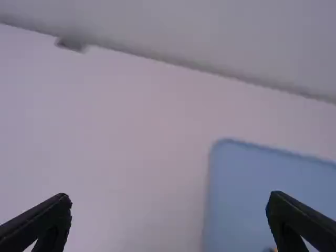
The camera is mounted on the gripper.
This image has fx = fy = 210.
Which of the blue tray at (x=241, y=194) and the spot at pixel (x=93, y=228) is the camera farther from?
The blue tray at (x=241, y=194).
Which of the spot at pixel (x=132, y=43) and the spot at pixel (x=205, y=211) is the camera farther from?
The spot at pixel (x=132, y=43).
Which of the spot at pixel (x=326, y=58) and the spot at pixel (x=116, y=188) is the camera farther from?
The spot at pixel (x=326, y=58).
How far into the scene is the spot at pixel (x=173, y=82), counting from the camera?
46.1 cm.
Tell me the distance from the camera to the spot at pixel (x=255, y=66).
47.2 cm.
